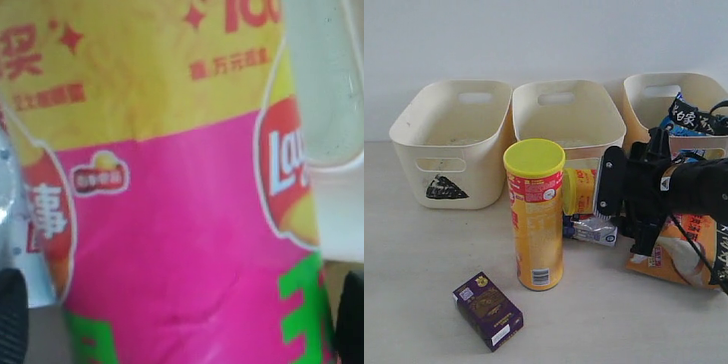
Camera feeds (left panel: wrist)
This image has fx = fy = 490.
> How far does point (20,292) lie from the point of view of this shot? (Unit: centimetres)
10.3
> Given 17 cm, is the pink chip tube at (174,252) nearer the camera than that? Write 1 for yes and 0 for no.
1
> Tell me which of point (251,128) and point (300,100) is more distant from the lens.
point (300,100)
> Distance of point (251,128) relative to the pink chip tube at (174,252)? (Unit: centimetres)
2.8
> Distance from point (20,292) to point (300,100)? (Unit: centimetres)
8.9
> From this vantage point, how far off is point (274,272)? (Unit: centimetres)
10.1
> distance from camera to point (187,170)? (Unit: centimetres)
9.1
